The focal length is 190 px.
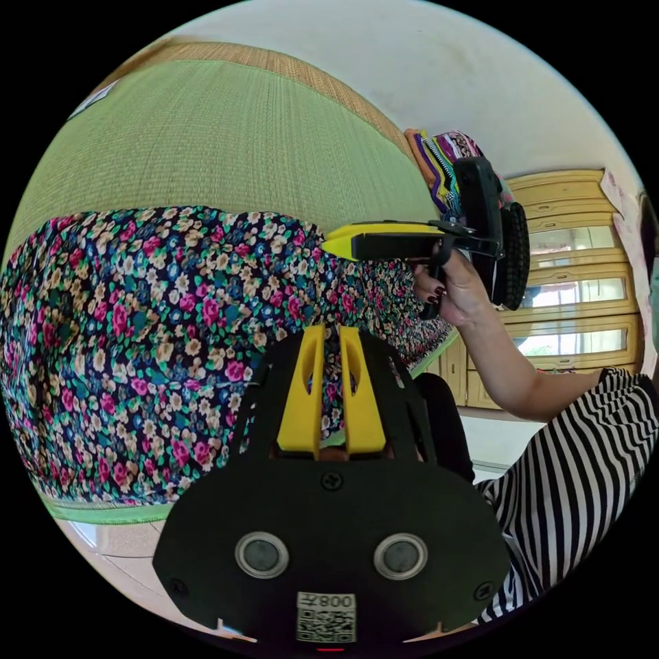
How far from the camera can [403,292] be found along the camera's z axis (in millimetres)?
296

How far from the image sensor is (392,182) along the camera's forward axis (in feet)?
1.132

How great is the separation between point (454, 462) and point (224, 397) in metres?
0.382

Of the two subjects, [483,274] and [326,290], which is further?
[483,274]

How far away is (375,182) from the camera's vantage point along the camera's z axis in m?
0.293

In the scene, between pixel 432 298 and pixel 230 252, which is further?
pixel 432 298

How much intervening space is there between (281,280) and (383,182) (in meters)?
0.338

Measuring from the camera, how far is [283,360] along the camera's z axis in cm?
9.5

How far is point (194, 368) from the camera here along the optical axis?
0.111 m

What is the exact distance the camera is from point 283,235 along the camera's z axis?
15.3 centimetres

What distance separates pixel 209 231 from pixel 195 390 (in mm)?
116

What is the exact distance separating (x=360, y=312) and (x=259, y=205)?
0.515ft

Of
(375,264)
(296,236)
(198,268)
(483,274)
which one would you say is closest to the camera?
(198,268)

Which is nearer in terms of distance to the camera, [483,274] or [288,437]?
[288,437]

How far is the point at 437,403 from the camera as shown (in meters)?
0.324

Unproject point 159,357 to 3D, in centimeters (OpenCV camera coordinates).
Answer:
(-11.0, 1.4, 9.3)

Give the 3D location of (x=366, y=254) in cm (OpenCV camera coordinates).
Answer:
(2.7, -6.6, 14.9)

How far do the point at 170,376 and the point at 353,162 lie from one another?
15.17 inches

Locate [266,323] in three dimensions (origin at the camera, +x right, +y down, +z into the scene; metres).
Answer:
(-0.053, -0.010, 0.149)

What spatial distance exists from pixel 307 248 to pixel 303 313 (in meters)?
0.061

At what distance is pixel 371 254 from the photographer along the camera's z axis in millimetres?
149

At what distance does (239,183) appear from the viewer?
0.452 ft

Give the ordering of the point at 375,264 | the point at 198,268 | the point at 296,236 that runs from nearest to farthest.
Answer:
the point at 198,268 < the point at 296,236 < the point at 375,264
